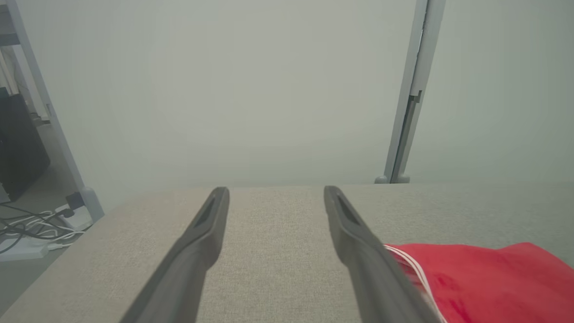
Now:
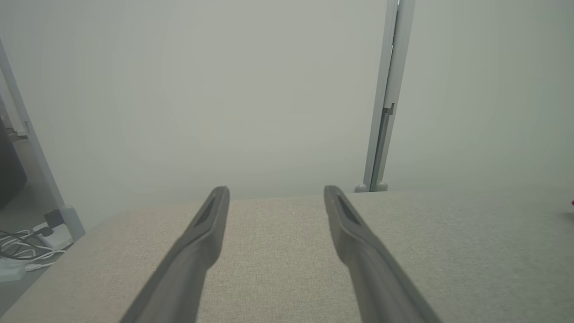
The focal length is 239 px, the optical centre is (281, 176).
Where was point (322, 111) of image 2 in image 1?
[343, 97]
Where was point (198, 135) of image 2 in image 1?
[215, 120]
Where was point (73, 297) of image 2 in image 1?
[90, 277]
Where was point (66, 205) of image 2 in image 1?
[86, 187]
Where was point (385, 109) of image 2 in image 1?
[411, 96]
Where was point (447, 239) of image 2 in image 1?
[478, 235]
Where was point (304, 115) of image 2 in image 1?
[325, 102]
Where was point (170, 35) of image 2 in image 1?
[189, 16]
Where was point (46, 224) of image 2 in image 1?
[67, 205]
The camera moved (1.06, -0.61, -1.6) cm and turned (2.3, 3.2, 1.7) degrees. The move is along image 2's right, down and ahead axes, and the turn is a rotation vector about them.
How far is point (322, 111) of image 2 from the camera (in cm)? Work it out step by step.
Same point in image 1: (343, 97)
Lens distortion: small
Without the rotation = (343, 97) rotated by (-2.3, -3.2, -1.7) degrees = (326, 107)
Shift in x = 326 - 322 = 4 px, too small to triangulate
Depth: about 69.4 cm
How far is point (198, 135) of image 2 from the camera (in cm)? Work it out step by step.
Same point in image 1: (215, 120)
Lens distortion: small
Without the rotation = (215, 120) rotated by (-2.3, -3.2, -1.7) degrees = (200, 131)
Shift in y = 131 - 135 = -4 px, too small to triangulate
Depth: about 68.4 cm
